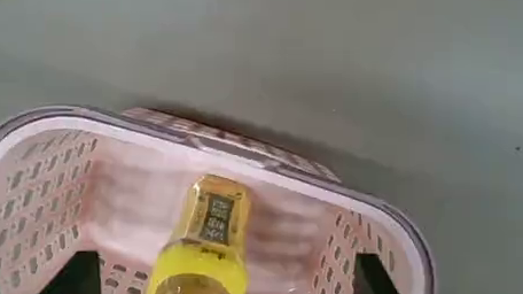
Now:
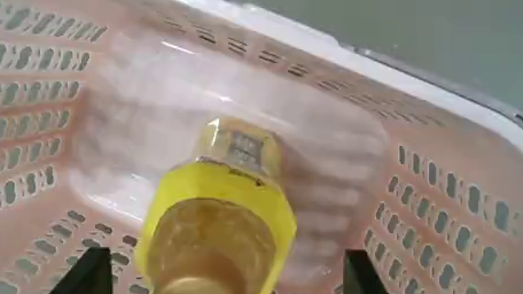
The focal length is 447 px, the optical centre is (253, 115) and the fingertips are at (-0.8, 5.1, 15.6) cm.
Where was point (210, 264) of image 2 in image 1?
out of view
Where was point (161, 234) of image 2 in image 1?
out of view
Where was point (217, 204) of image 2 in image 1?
[193, 277]
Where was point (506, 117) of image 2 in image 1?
[376, 207]
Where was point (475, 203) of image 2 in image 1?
[380, 247]
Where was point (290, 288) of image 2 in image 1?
out of view
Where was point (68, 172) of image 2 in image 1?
[88, 225]
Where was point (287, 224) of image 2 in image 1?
[239, 282]
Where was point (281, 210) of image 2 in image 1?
[236, 273]
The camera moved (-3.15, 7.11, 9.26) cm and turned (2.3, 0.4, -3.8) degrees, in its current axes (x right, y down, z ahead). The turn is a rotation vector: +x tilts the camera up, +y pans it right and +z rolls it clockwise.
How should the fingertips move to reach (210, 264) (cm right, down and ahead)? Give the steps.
Same point in image 1: out of view, so can't triangulate
Depth ≈ 14.0 cm
Right of the camera = (x - centre x) · depth / focal length = (210 - 253) · 14.0 / 447 = -1.3 cm
Down from the camera = (y - centre y) · depth / focal length = (264 - 115) · 14.0 / 447 = 4.7 cm
Offset = (right, down, depth) - fingertips = (-1.3, 4.7, 14.0) - (-0.8, 5.1, 15.6) = (-0.5, -0.4, -1.6) cm
Between the fingers? yes
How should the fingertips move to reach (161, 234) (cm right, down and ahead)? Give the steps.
Same point in image 1: out of view, so can't triangulate
Depth ≈ 16.6 cm
Right of the camera = (x - centre x) · depth / focal length = (161 - 253) · 16.6 / 447 = -3.4 cm
Down from the camera = (y - centre y) · depth / focal length = (234 - 115) · 16.6 / 447 = 4.4 cm
Offset = (right, down, depth) - fingertips = (-3.4, 4.4, 16.6) - (-0.8, 5.1, 15.6) = (-2.6, -0.7, 1.0) cm
Between the fingers? maybe
